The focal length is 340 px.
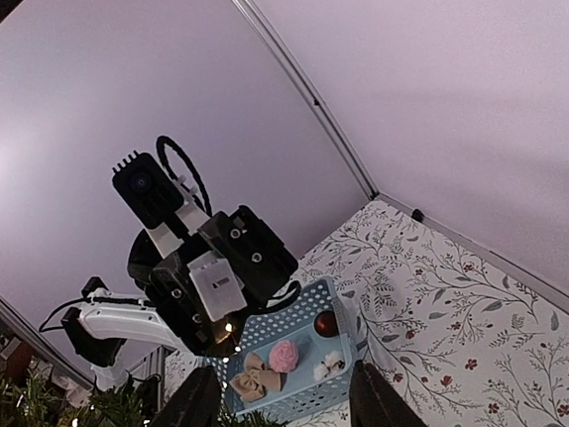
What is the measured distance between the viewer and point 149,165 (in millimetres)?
224

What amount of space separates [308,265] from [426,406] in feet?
1.515

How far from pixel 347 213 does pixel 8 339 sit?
115.5 centimetres

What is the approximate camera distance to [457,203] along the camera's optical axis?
0.528 m

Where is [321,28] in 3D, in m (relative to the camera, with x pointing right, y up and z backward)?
(0.065, 0.319, -0.521)

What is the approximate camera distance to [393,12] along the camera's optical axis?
344 mm

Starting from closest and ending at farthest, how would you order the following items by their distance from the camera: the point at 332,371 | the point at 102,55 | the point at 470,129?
the point at 470,129 → the point at 332,371 → the point at 102,55

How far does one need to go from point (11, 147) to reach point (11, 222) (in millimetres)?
193

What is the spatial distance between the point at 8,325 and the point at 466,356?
3.583 ft

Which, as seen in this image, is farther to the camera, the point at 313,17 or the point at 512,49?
the point at 313,17

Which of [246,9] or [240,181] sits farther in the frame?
[240,181]

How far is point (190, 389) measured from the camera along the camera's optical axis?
7.7 centimetres

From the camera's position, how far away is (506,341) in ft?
1.193

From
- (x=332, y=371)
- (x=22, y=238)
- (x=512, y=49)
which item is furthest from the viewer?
(x=22, y=238)

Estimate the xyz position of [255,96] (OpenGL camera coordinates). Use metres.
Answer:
(-0.067, 0.270, -0.748)

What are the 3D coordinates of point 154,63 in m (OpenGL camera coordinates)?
(-0.288, 0.332, -0.661)

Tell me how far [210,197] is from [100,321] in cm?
45.1

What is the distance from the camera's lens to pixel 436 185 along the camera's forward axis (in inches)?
21.84

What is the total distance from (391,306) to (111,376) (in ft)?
1.765

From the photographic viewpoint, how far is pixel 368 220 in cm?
78.3

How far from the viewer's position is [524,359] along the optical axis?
327 millimetres

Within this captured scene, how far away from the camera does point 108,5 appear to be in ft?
1.913

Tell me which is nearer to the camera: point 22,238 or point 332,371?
point 332,371
